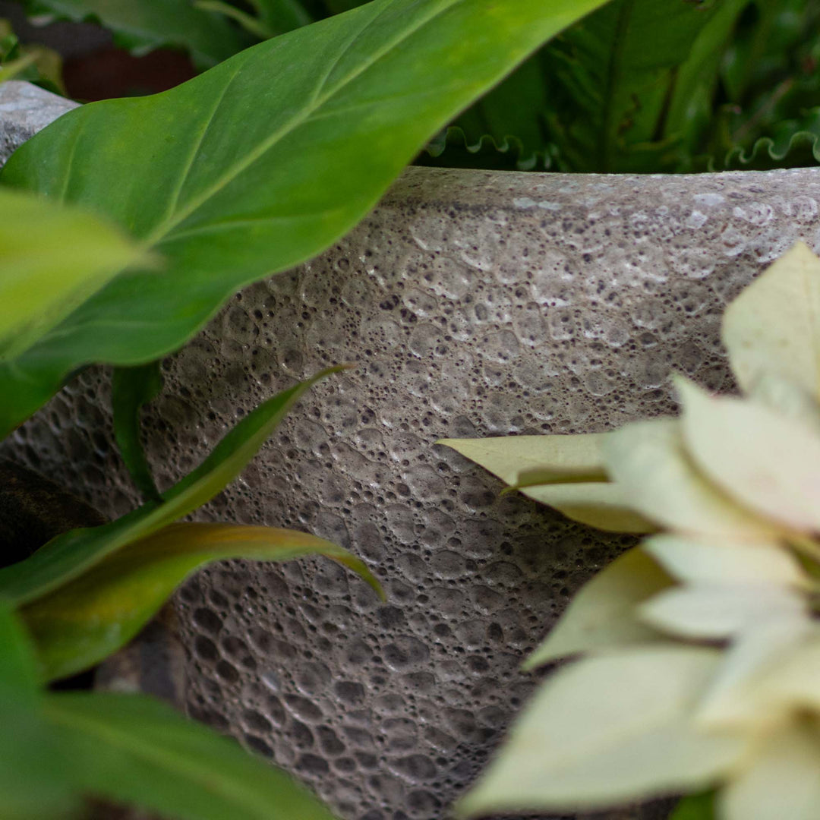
> Give me the width of the pale yellow leaf at column 609, row 736, please.
4.6cm
> Which is farther from the spot the photo was taken from, the yellow-green leaf at column 149, row 588 or the pale yellow leaf at column 609, row 736?
The yellow-green leaf
